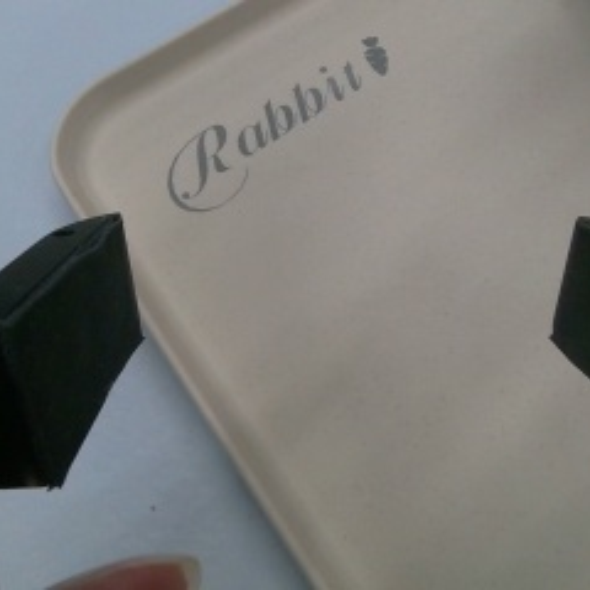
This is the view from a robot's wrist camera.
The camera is 162 mm above the tabletop.
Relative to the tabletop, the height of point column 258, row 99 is 0 mm.
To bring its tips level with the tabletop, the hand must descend 64 mm.
